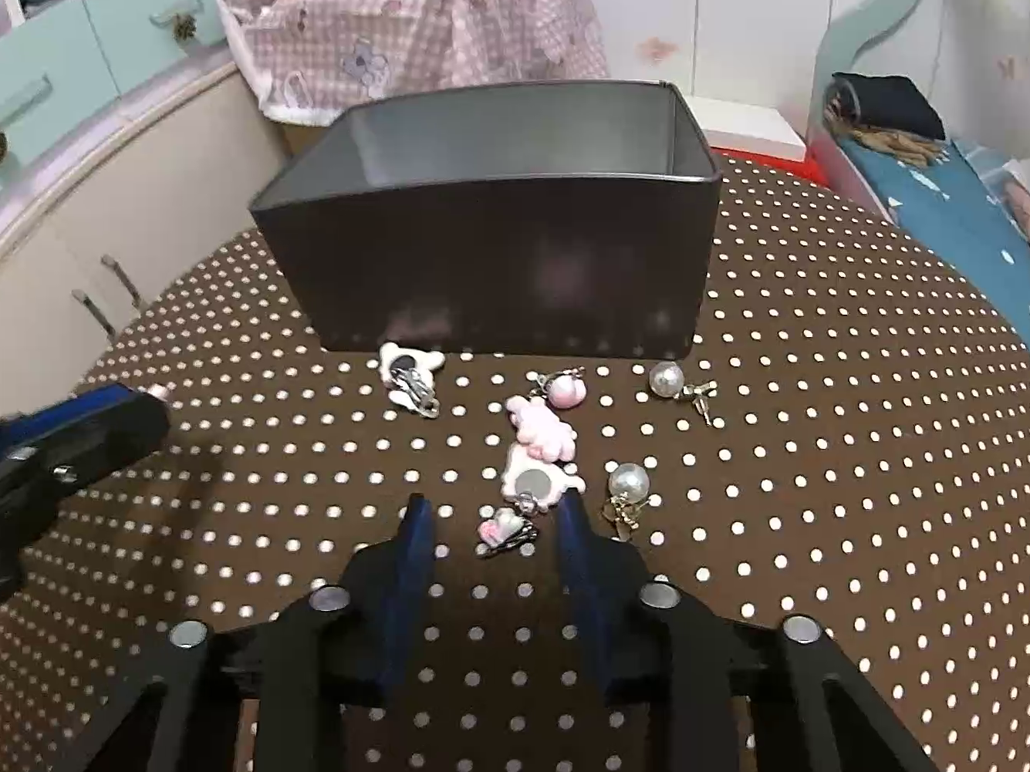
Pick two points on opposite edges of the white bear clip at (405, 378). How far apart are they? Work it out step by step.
Physical size: about 1.9 cm
Edge pixels: (380, 376), (433, 382)
Apparent size = sqrt((433 - 380)^2 + (382 - 376)^2) = 53 px
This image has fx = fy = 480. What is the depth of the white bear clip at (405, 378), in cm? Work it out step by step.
Depth = focal length * physical size / apparent size = 480 * 1.9 / 53 = 17.2 cm
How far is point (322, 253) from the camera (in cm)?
14.3
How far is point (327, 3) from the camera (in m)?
0.543
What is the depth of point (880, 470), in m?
0.116
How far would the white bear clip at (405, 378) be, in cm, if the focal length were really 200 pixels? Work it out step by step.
Depth = focal length * physical size / apparent size = 200 * 1.9 / 53 = 7.2 cm
